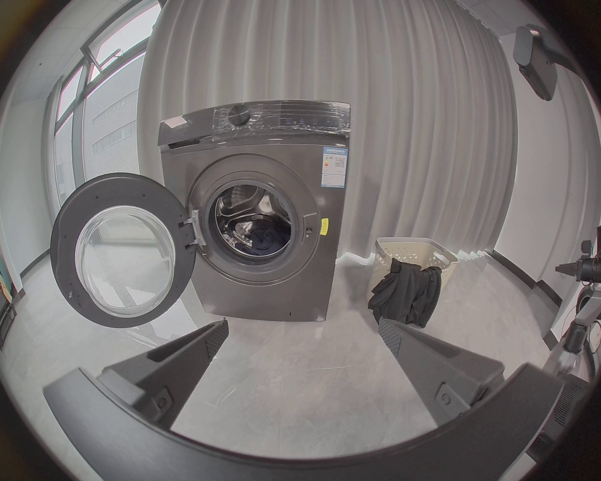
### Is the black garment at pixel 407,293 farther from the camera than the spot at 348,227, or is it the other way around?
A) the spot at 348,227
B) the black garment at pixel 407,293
A) the spot at 348,227

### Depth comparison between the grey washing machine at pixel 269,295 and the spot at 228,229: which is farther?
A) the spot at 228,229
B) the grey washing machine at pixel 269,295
A) the spot at 228,229

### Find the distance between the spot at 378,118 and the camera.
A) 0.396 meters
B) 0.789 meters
B) 0.789 meters

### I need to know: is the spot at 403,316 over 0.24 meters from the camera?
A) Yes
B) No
A) Yes

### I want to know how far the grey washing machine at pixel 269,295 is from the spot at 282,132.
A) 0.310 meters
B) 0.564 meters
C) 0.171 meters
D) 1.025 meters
B) 0.564 meters

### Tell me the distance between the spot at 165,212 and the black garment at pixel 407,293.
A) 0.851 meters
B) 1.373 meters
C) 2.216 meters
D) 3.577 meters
A) 0.851 meters

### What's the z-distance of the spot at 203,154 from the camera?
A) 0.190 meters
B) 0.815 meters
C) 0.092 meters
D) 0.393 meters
D) 0.393 meters

